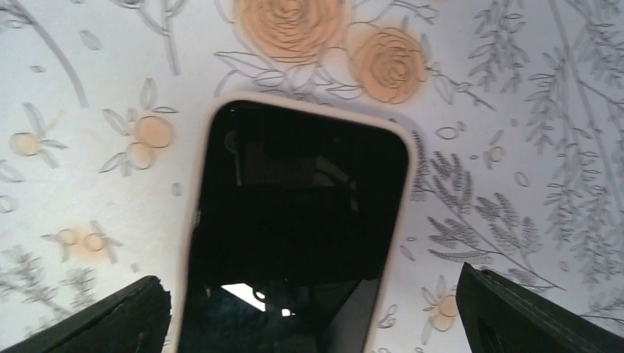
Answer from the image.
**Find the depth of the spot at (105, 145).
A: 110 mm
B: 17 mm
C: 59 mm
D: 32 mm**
A

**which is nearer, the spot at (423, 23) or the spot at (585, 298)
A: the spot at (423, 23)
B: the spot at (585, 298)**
A

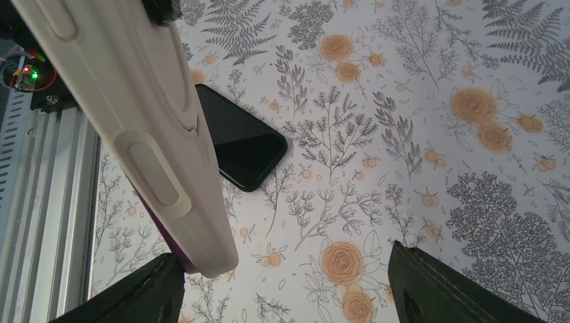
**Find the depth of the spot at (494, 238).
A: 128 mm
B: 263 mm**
B

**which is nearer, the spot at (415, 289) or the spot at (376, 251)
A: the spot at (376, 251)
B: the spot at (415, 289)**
B

